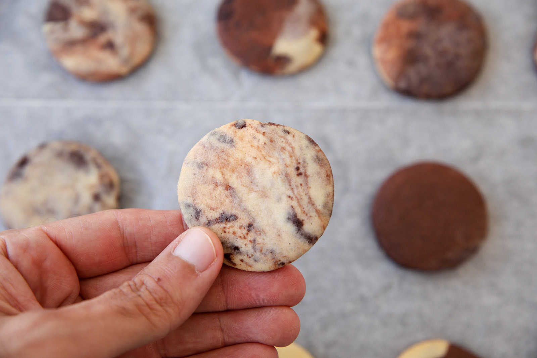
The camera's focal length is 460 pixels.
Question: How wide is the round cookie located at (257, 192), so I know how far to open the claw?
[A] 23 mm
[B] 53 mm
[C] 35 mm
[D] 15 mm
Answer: B

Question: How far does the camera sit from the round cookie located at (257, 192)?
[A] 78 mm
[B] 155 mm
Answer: B

